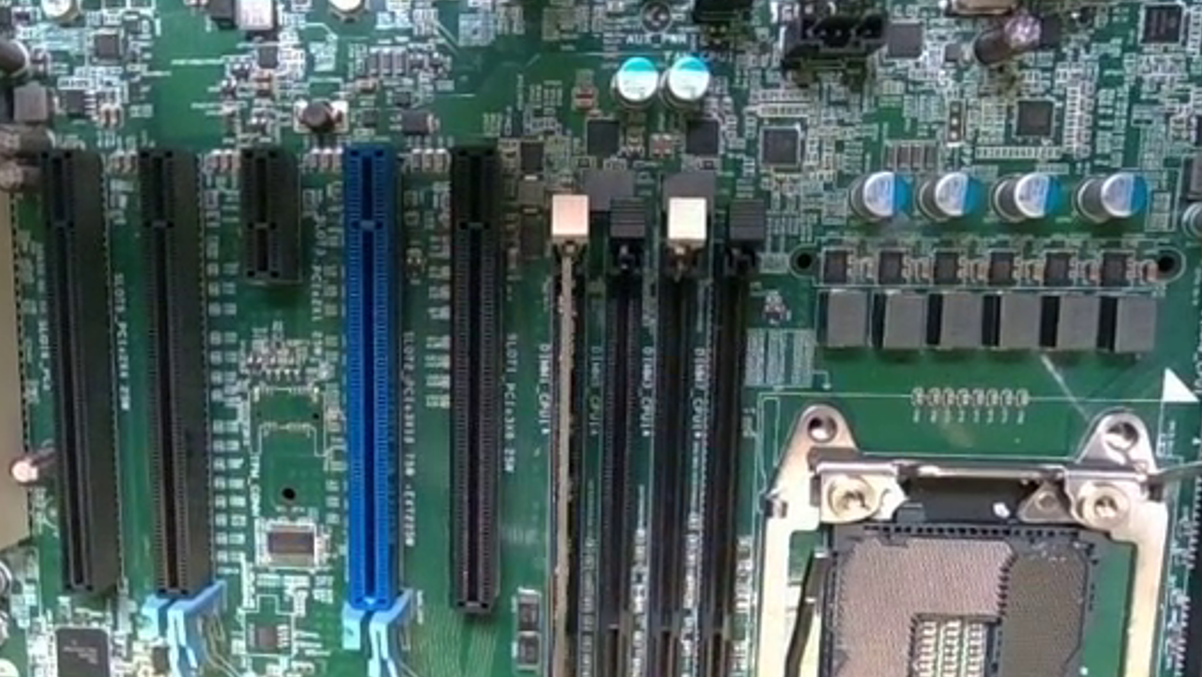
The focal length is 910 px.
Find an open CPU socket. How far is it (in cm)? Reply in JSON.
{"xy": [957, 650], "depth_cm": 18.0}
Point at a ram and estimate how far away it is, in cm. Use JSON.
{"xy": [563, 489], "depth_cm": 17.7}
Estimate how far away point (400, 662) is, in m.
0.186
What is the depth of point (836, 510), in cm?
17.3
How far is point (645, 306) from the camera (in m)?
0.176
